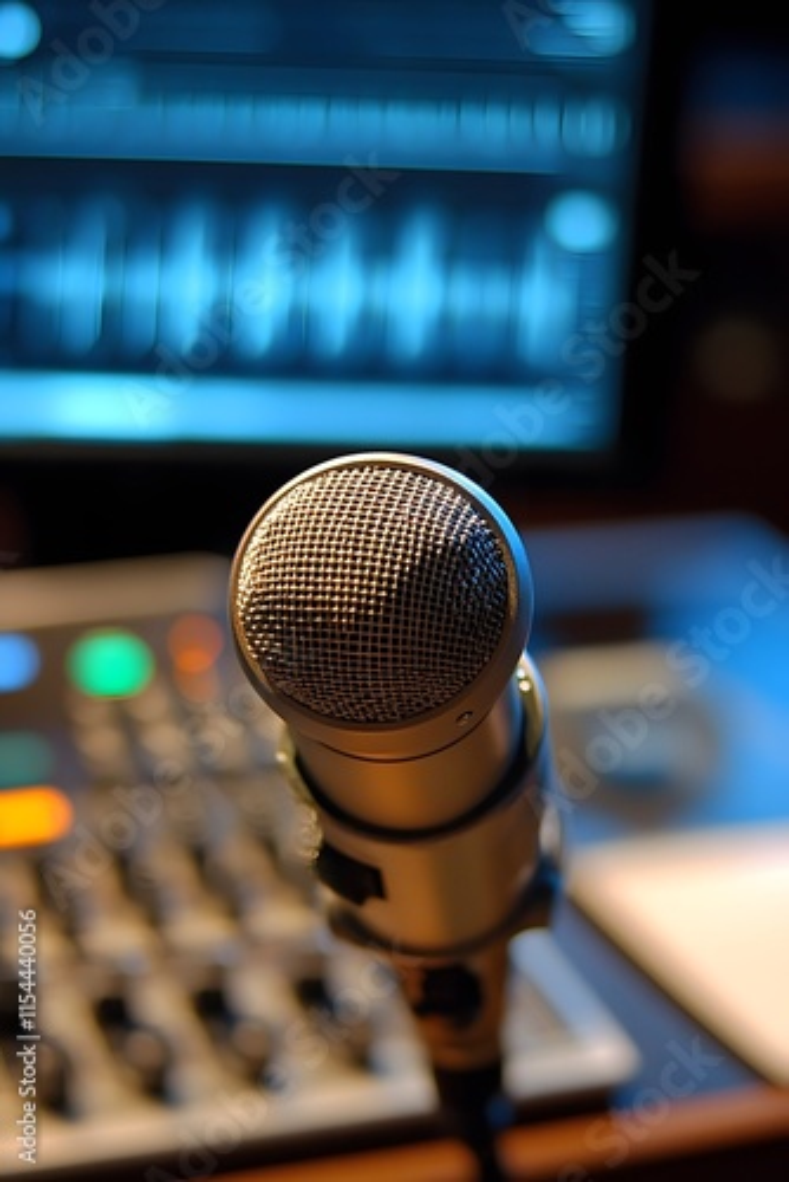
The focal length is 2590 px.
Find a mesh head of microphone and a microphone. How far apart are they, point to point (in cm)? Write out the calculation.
Mesh head of microphone: pixel (374, 592), depth ≈ 42.8 cm
Microphone: pixel (407, 729), depth ≈ 43.4 cm
Difference in the image plane ≈ 2.4 cm
Depth difference = 43.4 − 42.8 = 0.6 cm
Straight-line distance = √(difference in the image plane² + depth difference²) = √(2.4² + 0.6²) = 2.5 cm
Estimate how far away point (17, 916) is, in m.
0.621
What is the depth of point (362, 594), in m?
0.428
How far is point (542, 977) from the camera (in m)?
0.624
